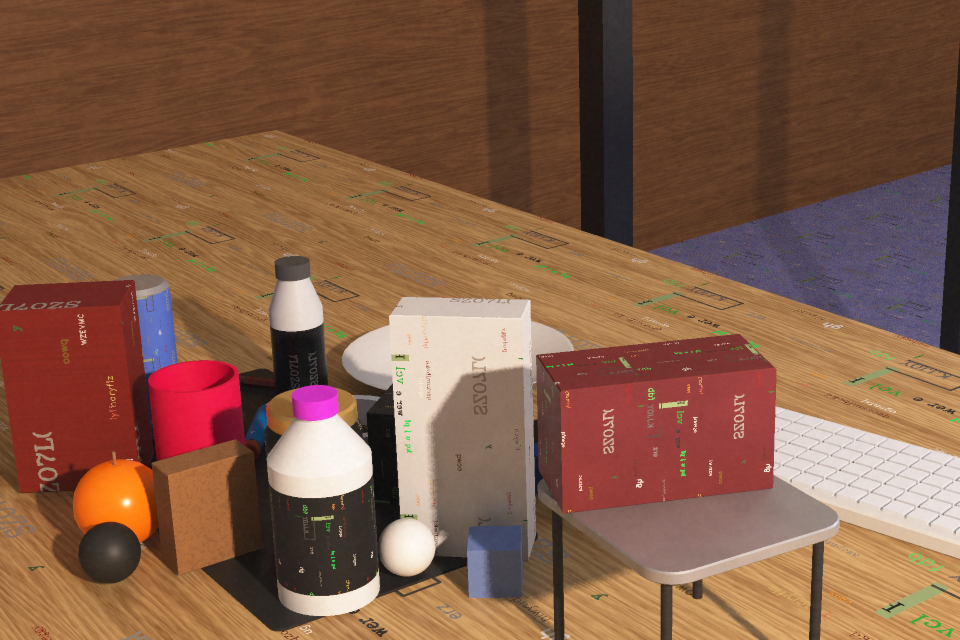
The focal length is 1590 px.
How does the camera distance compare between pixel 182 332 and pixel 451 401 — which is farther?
pixel 182 332

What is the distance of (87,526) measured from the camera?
44.55 inches

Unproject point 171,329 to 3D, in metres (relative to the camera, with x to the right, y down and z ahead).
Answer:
(-0.257, 0.008, 1.321)

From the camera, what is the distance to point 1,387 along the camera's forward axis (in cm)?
147.3

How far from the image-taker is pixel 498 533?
1.08 meters

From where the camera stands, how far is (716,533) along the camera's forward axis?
2.991 feet

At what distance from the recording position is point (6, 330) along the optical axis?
3.950ft

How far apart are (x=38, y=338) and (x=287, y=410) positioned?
0.23 meters

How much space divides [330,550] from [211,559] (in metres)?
0.13

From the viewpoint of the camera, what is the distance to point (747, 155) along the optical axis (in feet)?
16.11

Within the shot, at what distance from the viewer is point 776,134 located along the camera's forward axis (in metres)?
4.97

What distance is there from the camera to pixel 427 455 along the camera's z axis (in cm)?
110.0

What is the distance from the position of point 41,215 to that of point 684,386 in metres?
1.32

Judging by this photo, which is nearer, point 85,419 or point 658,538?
point 658,538

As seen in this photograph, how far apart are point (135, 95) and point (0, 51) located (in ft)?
1.08

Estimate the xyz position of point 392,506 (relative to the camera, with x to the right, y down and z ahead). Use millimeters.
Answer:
(-66, 142, 1205)

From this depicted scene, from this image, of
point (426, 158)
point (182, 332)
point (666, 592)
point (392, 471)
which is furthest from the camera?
point (426, 158)
